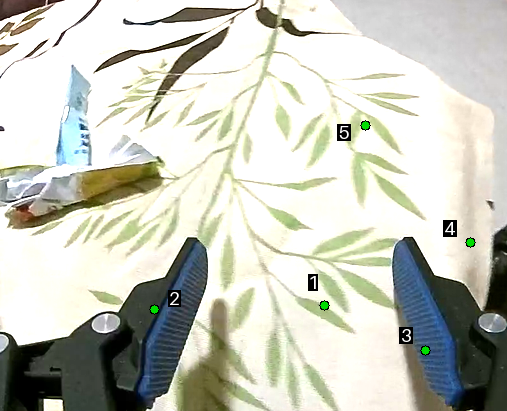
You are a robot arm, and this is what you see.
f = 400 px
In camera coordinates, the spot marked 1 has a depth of 5.1 inches.
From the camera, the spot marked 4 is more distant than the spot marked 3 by 2.4 inches.
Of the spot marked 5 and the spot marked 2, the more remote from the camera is the spot marked 5.
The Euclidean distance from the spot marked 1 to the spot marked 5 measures 3.4 inches.
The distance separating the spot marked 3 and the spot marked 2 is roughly 2.5 inches.
